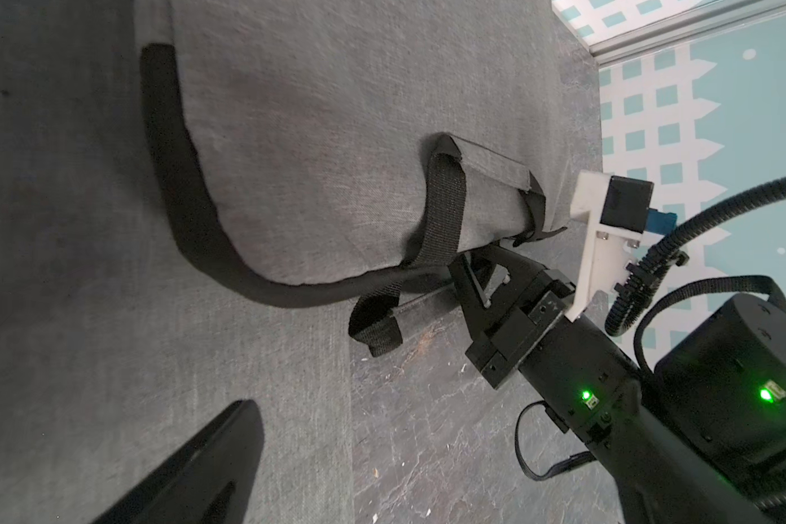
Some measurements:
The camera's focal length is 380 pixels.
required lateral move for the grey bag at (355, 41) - left
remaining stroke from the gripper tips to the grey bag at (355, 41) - 10.5 cm
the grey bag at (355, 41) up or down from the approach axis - up
